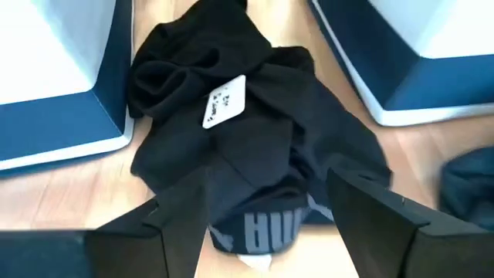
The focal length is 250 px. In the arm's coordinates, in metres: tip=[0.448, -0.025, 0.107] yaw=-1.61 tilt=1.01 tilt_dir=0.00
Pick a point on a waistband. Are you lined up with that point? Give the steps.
Waistband: at (255, 227)
Going straight down, the gripper lands at: (268, 237)
Error right in the picture ~ -0.009 m
Error up in the picture ~ 0.006 m
Picture right, in the arm's axes = (cos(yaw), sin(yaw)) = (cos(-1.61), sin(-1.61)) = (-0.039, -0.999)
Picture up, in the arm's axes = (-sin(yaw), cos(yaw)) = (0.999, -0.039)
Move = error right * picture right + error up * picture up = -0.009 * (-0.039, -0.999) + 0.006 * (0.999, -0.039) = (0.006, 0.009) m
Target = tip + move = (0.448, -0.025) + (0.006, 0.009) = (0.454, -0.016) m
Distance to move = sqrt(0.006**2 + 0.009**2) = 0.011 m
Lined up (within 0.02 m)? 0.011 < 0.02, so yes
